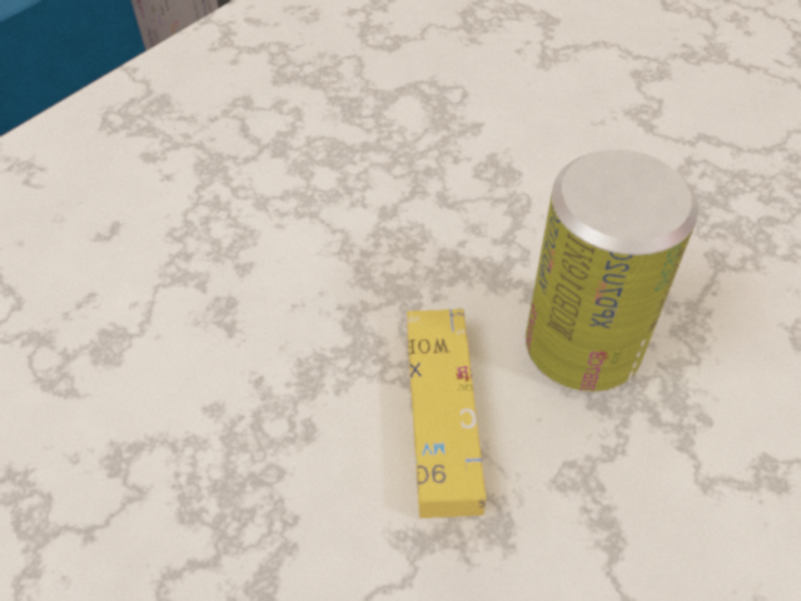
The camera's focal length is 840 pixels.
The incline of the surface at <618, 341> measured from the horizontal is 90 degrees.
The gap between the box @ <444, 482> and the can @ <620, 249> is 34mm.
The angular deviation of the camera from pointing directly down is 38 degrees.
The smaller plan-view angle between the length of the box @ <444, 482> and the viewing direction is 2 degrees.
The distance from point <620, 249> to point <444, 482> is 138mm.
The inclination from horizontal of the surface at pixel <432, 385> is 0 degrees.
